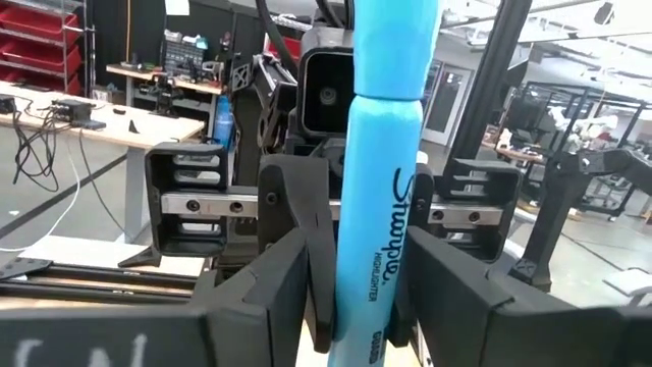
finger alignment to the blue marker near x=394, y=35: right 0.003 meters, then up 0.061 meters
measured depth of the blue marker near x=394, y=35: 0.065 meters
